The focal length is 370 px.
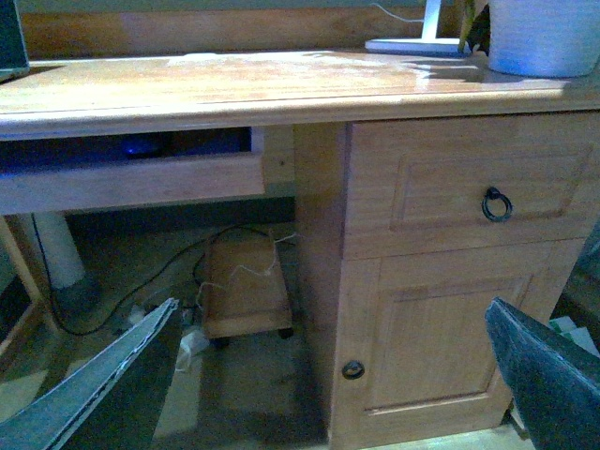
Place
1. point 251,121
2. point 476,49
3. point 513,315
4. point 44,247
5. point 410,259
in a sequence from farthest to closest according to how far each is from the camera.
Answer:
point 44,247 > point 476,49 > point 410,259 > point 251,121 > point 513,315

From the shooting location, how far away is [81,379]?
69 mm

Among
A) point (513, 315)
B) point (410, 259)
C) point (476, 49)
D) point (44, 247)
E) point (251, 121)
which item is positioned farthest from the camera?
point (44, 247)

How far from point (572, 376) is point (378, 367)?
63.6cm

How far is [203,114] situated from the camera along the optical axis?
0.383 metres

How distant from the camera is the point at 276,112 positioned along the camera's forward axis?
0.395m

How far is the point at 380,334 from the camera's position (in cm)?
62.3

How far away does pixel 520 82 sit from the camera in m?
0.473

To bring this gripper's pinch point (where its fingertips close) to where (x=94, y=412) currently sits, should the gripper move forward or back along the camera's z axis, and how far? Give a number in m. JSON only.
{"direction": "back", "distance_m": 0.036}

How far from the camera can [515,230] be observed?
545mm

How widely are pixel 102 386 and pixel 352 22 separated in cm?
108.6

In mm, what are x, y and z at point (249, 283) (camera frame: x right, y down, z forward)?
(-148, 159, 1098)

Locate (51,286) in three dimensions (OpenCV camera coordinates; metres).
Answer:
(-0.749, 0.171, 1.111)

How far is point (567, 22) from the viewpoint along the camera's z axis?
1.523 ft

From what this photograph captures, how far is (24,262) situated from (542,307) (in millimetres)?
1203

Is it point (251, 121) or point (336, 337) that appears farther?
point (336, 337)

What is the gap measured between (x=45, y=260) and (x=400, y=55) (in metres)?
1.078

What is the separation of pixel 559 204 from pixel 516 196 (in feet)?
0.258

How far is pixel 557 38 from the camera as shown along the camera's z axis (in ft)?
1.563

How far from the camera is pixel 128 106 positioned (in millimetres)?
390

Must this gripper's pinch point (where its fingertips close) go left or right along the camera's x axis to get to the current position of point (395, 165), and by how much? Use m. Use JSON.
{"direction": "right", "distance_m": 0.109}

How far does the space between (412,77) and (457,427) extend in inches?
28.33

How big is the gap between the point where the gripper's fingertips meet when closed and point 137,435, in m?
0.052

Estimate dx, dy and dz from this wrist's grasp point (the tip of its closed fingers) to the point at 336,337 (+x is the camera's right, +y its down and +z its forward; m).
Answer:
(0.051, 0.154, 0.512)

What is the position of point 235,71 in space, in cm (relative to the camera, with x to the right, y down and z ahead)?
(-10.2, -25.0, 58.9)

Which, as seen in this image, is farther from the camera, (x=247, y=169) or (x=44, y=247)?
(x=44, y=247)
